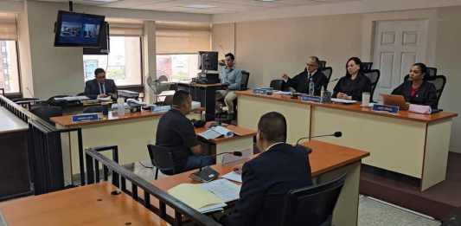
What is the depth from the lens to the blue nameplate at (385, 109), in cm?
416.8
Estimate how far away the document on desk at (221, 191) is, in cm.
218.6
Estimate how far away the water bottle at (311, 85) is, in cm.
557.8
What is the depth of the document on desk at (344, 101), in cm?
484.4
